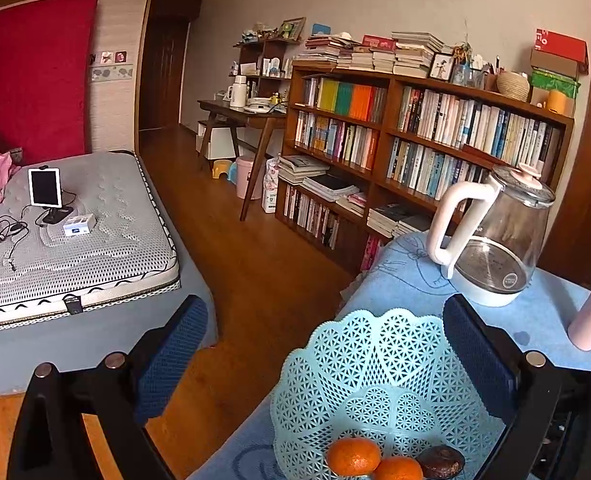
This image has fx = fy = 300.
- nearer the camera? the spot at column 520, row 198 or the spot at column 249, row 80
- the spot at column 520, row 198
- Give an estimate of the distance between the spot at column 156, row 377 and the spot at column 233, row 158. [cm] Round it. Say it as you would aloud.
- three hundred seven centimetres
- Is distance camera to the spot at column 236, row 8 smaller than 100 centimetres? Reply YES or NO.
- NO
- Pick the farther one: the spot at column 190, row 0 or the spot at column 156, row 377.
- the spot at column 190, row 0
